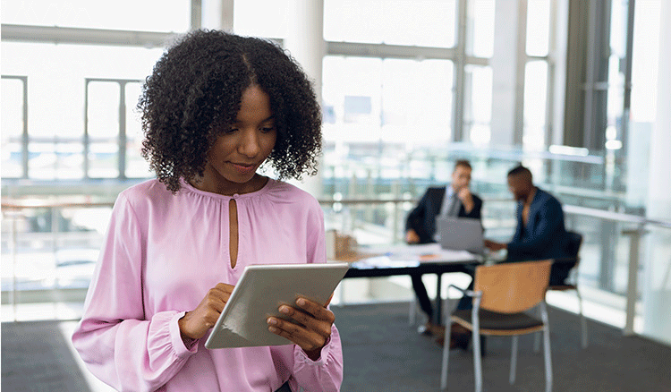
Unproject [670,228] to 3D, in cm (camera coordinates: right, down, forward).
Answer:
(262, 26, 559)

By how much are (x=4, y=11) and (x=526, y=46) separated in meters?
10.3

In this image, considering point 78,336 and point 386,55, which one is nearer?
point 78,336

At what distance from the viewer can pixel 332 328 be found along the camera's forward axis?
5.30ft

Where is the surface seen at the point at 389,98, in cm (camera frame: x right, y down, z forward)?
(116, -208, 1527)

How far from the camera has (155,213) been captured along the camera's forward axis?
152 cm

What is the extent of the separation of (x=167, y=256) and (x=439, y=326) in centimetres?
441

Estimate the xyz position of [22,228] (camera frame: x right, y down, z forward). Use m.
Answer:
(-2.74, 0.29, 6.25)

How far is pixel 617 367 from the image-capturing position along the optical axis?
508cm

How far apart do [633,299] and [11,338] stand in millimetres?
5044

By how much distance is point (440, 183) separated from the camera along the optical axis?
10852mm

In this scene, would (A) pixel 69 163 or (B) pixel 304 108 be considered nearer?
(B) pixel 304 108

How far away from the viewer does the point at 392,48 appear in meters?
14.9

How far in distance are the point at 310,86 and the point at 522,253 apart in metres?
3.94

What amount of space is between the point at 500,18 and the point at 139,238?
15158 millimetres

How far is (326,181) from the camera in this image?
403 inches

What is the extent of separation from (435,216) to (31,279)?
3601 millimetres

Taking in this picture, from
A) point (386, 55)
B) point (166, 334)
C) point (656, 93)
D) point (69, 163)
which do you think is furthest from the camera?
point (386, 55)

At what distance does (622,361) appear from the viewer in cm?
523

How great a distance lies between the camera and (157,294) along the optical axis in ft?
4.90

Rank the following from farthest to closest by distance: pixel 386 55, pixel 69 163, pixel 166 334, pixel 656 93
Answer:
pixel 386 55 → pixel 69 163 → pixel 656 93 → pixel 166 334

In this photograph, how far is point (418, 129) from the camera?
1567 centimetres

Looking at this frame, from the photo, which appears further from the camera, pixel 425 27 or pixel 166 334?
pixel 425 27
